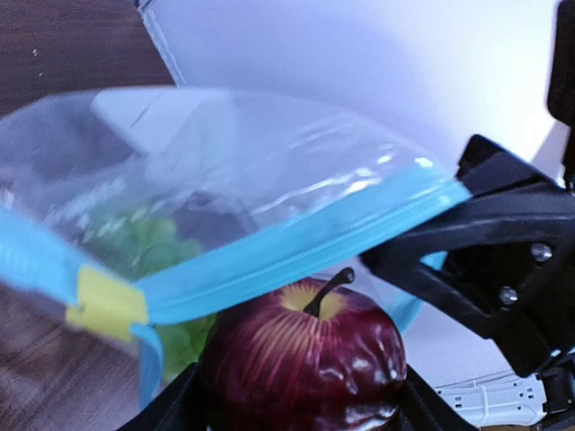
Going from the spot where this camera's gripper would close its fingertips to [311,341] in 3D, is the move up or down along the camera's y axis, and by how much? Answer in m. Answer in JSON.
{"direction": "up", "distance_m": 0.025}

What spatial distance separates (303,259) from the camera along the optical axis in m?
0.070

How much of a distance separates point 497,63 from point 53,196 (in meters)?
0.553

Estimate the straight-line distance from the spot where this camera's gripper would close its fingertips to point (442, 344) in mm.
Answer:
564

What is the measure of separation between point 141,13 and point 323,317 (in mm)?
603

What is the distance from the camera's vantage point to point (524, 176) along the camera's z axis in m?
0.089

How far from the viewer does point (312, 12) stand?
371 millimetres

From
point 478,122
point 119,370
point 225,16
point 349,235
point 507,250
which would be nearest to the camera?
point 349,235

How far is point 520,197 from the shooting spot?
7.7cm

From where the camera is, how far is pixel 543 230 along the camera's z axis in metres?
0.072

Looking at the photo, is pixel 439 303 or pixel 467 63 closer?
pixel 439 303

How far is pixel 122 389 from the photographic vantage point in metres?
0.207

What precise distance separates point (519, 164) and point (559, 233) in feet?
0.118

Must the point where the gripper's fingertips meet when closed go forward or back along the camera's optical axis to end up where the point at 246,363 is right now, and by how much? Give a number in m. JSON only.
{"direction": "back", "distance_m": 0.027}

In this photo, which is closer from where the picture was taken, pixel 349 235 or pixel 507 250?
pixel 349 235

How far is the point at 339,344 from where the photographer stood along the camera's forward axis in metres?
0.069

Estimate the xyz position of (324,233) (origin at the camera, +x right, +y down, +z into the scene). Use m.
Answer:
(0.007, 0.002, 0.071)

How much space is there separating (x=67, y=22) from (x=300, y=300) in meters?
0.451

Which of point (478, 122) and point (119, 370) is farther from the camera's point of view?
point (478, 122)

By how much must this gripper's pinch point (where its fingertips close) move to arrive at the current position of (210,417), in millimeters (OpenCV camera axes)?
(-24, -1, -24)

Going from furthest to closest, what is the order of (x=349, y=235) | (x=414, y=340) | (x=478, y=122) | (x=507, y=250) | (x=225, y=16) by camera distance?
(x=414, y=340), (x=225, y=16), (x=478, y=122), (x=507, y=250), (x=349, y=235)

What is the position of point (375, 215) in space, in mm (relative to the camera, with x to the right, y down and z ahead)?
(19, -2, 70)

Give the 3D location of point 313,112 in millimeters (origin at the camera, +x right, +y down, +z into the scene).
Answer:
(27, -166, 429)

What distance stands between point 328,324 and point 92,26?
47.3 centimetres

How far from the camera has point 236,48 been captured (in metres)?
0.423

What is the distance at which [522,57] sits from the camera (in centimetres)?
30.1

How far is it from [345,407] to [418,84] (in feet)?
1.388
